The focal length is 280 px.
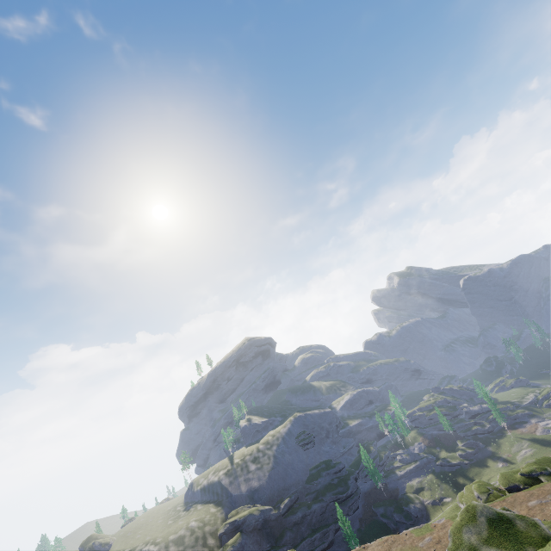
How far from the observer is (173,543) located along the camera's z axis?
76.4 m

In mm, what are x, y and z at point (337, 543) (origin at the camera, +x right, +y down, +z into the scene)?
(17842, 76658, 78750)

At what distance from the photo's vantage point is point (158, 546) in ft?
251

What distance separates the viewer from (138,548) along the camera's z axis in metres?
78.9

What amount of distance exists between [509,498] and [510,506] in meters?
2.01

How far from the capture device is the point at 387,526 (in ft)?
262

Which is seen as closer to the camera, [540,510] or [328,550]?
[540,510]

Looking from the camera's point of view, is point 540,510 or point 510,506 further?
point 510,506

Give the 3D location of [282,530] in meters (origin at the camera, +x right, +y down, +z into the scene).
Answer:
(2.06, 71.87, 77.56)

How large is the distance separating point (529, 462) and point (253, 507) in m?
69.5

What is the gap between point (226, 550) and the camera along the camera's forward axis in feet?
225

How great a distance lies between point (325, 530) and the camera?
256ft

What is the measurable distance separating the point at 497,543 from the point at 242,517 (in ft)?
230

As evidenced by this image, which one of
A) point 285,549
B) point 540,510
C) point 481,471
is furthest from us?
point 481,471

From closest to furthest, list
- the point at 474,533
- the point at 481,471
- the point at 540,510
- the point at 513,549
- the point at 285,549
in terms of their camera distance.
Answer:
the point at 513,549
the point at 474,533
the point at 540,510
the point at 285,549
the point at 481,471

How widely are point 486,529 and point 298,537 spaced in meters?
68.8

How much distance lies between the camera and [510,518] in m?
28.5

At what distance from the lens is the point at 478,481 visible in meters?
47.4

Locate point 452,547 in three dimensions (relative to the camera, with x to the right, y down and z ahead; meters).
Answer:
(18.52, 28.53, 28.84)

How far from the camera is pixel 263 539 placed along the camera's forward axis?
245 feet

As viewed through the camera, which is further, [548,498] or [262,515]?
[262,515]

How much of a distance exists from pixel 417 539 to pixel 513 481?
17.9 meters

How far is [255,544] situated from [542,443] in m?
84.0
